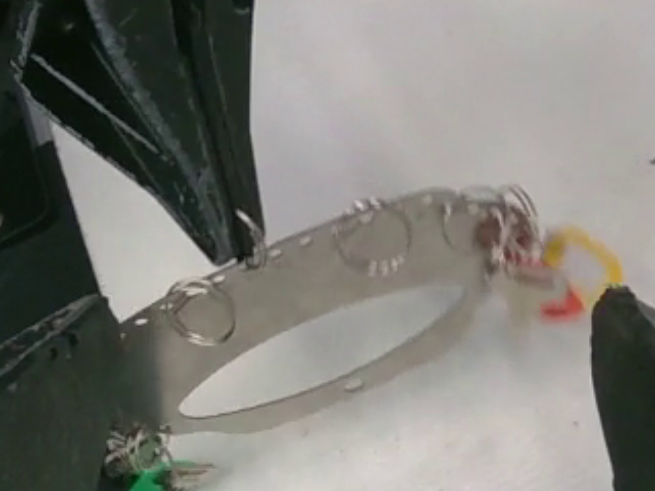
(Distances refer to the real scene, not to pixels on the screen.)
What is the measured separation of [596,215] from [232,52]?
240 millimetres

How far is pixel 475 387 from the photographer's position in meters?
0.384

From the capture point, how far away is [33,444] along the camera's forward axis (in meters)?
0.112

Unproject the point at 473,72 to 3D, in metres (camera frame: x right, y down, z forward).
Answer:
(0.080, -0.095, 0.475)

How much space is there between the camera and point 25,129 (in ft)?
1.800

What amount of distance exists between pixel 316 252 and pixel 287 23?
1.024 feet

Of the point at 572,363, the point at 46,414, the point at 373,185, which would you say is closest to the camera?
the point at 46,414

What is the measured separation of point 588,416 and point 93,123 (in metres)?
0.233

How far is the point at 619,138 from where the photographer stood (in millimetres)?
426

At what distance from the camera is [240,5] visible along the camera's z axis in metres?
0.221

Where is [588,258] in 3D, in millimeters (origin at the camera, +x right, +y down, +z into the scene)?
(119, 6, 399)

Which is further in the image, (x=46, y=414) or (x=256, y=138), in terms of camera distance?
(x=256, y=138)

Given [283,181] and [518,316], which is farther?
[283,181]

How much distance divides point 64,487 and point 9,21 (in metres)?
0.139

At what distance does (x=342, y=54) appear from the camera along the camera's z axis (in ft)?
1.680

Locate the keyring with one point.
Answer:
(312,293)

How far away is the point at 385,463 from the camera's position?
0.380m

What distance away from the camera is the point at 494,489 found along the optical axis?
0.360 metres
